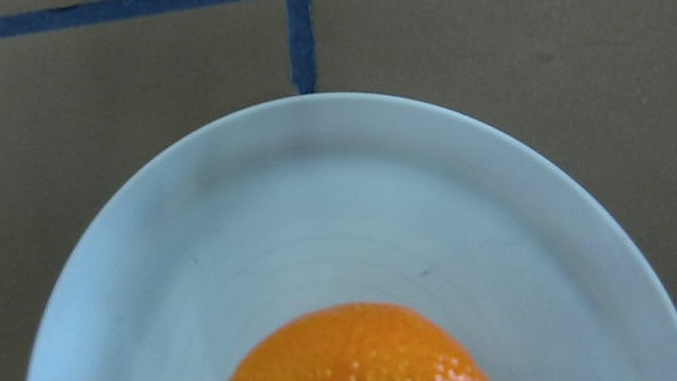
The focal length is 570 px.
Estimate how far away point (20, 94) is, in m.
0.229
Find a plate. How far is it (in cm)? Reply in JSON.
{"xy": [301, 205], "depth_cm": 18.9}
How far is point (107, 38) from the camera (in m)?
0.226
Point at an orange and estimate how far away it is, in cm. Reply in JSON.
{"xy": [358, 366], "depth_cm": 13.2}
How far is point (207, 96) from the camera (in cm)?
21.0
